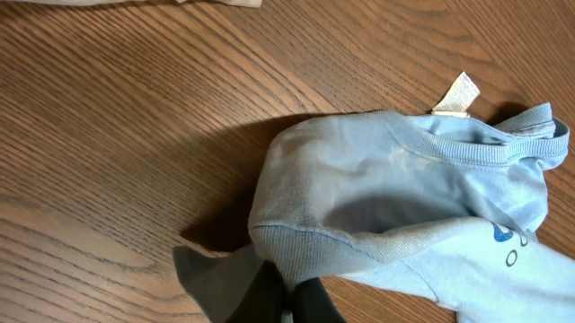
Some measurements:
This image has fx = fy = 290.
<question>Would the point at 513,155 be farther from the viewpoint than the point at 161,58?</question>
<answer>Yes.</answer>
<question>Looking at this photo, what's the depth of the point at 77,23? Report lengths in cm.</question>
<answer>Roughly 16.7 centimetres.</answer>
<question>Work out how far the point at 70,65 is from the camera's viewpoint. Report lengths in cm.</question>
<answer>The camera is 16.9 centimetres from the point at 70,65.</answer>
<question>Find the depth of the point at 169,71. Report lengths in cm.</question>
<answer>That's 18.4 centimetres.</answer>
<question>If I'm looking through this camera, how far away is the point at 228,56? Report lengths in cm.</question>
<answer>Estimated at 19.2 centimetres.</answer>
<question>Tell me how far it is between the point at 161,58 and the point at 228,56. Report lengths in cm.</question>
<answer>Somewhere around 4.2 centimetres.</answer>
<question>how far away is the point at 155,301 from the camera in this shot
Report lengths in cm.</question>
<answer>About 20.2 centimetres.</answer>
